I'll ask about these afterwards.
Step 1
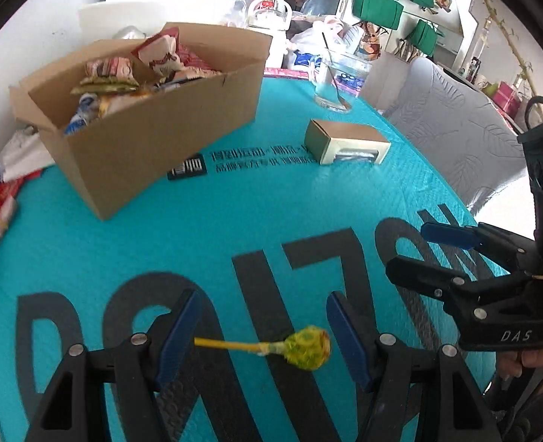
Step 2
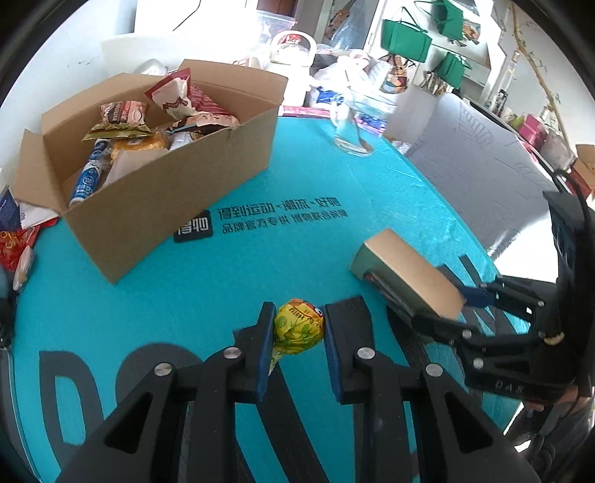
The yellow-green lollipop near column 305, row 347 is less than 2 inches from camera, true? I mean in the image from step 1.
No
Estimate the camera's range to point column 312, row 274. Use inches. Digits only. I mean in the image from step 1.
6.5
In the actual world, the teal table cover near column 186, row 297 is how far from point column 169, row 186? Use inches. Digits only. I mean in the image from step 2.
3.4
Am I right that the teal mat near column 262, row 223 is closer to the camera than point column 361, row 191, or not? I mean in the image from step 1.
Yes
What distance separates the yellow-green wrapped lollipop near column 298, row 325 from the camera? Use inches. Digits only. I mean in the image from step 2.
4.0
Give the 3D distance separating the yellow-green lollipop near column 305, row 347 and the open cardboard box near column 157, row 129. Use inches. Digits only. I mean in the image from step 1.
7.1
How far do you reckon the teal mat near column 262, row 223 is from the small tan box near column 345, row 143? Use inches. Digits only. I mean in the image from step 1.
5.2
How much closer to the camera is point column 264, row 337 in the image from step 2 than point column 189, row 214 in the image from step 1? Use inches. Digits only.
3.5
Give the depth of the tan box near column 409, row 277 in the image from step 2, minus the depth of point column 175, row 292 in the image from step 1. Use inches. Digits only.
0.8
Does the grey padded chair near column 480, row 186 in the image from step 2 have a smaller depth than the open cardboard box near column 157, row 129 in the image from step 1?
No
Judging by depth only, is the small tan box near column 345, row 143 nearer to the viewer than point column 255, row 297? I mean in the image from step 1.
No
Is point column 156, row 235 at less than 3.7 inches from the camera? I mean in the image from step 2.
No
